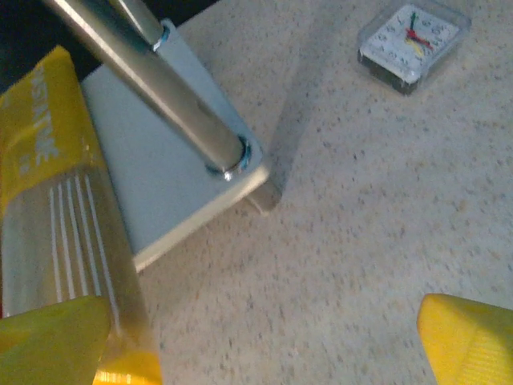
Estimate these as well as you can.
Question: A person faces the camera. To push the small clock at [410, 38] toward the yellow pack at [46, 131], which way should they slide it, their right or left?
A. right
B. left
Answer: A

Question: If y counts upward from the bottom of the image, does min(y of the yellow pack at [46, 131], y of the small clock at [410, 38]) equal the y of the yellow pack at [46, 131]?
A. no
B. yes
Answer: B

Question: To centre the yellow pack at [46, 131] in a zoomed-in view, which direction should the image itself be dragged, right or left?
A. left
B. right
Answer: B

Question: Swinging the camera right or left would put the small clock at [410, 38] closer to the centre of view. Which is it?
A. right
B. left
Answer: A

